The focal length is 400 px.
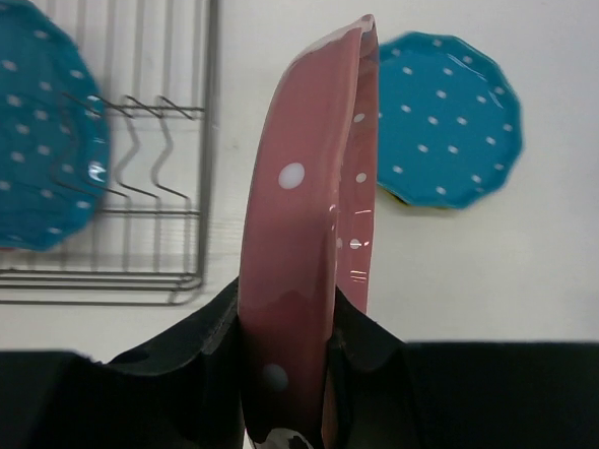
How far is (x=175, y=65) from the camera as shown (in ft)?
1.469

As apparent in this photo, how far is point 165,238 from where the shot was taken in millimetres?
427

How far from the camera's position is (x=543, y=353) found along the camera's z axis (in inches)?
1.31

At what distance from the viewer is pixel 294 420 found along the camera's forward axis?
95 mm

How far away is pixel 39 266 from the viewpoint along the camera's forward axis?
41.6cm

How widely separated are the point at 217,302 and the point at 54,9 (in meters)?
0.491

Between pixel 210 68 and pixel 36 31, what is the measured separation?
0.176 meters

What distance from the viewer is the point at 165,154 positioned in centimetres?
43.7

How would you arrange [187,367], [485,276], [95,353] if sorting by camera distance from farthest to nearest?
[485,276], [95,353], [187,367]

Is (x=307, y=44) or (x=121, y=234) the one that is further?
(x=307, y=44)

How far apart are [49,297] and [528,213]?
0.536 metres

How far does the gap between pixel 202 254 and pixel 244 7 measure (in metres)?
0.289

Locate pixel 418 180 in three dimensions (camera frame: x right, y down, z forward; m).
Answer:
(0.126, -0.046, 0.418)

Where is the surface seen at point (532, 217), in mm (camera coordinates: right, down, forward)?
(268, -8, 451)

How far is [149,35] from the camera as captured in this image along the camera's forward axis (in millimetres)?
449

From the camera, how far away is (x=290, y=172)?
9.7 centimetres

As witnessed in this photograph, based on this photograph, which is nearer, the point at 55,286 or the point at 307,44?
the point at 55,286

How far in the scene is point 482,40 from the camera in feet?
1.556

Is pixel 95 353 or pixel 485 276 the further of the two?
pixel 485 276

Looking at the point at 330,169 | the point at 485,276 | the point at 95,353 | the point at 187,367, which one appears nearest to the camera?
the point at 187,367

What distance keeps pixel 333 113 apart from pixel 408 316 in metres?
0.373

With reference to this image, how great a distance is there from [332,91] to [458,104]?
387 millimetres

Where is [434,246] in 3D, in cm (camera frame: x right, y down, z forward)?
(15.0, 2.4, 44.2)
